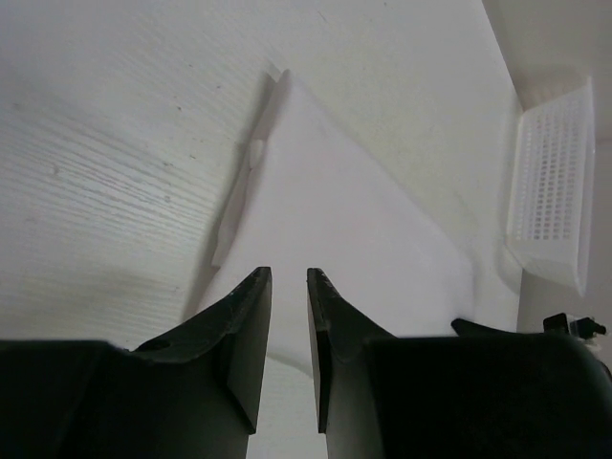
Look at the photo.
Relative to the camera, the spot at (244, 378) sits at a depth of 103 mm.
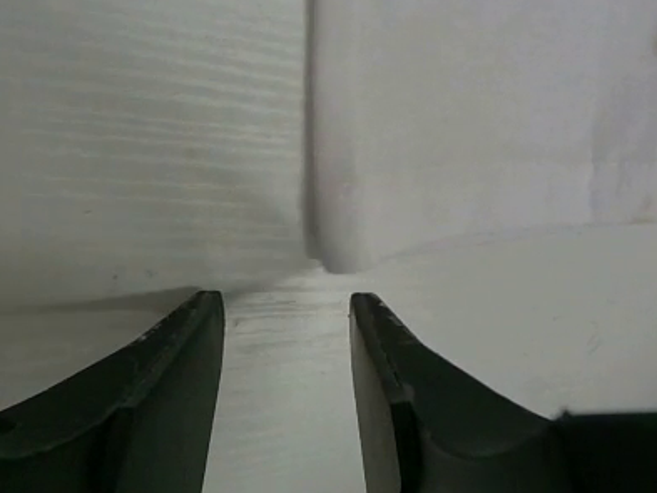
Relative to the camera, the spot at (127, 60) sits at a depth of 127 mm.
